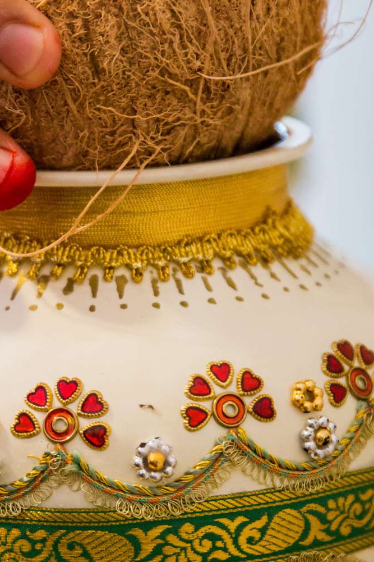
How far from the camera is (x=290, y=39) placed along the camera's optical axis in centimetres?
53

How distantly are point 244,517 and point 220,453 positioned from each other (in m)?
0.03

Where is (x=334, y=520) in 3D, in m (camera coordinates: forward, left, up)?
(0.50, -0.06, -0.10)

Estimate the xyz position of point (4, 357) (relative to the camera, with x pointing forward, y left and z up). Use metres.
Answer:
(0.49, 0.08, -0.03)

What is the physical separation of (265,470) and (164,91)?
0.16 meters

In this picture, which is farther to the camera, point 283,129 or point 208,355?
point 283,129

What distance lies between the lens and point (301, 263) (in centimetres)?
56

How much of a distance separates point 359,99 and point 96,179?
77 cm

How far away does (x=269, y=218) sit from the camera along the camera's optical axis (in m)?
0.56

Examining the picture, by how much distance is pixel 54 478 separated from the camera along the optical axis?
0.46 meters

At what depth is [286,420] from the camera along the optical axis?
488 mm

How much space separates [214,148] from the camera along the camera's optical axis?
532 mm

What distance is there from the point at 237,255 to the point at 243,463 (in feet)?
0.34

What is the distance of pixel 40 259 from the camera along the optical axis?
52cm

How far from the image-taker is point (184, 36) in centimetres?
49

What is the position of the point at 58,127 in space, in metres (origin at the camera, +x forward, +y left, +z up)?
(0.50, 0.05, 0.06)

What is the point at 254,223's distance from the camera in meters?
0.55

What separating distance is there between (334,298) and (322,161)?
899mm

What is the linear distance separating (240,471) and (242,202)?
0.13 m

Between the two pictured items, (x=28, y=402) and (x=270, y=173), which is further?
(x=270, y=173)
